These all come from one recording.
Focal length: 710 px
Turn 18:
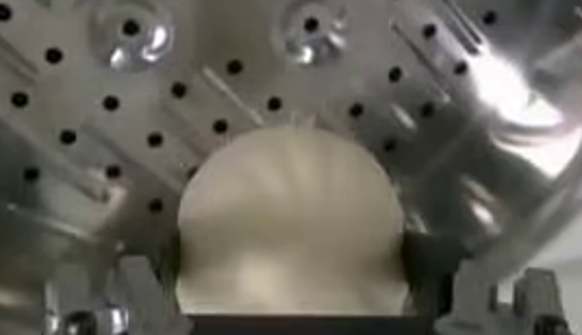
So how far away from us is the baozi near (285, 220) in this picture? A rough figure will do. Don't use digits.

two hundred thirty-one millimetres

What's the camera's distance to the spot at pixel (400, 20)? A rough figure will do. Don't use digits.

two hundred ninety-one millimetres

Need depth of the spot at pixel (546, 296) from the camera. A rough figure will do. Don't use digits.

one hundred seventy-seven millimetres

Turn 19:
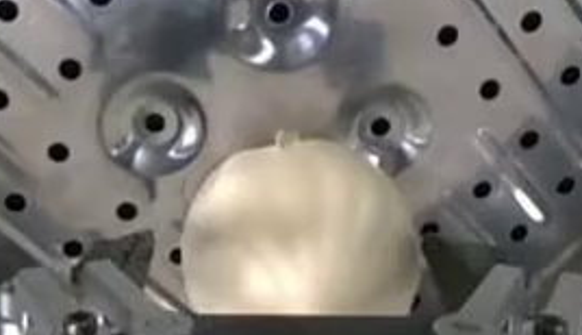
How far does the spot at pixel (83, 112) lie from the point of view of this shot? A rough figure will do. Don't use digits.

two hundred fifteen millimetres

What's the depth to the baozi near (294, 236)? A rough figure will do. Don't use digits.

two hundred thirty-one millimetres

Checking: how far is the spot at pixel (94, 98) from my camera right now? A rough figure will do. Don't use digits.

two hundred fourteen millimetres

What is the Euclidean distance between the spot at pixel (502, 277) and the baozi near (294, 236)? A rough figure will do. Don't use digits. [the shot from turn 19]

sixty-nine millimetres

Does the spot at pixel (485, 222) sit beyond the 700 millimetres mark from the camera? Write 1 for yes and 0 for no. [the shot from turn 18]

0

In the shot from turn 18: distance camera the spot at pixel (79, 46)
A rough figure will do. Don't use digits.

two hundred sixty-nine millimetres

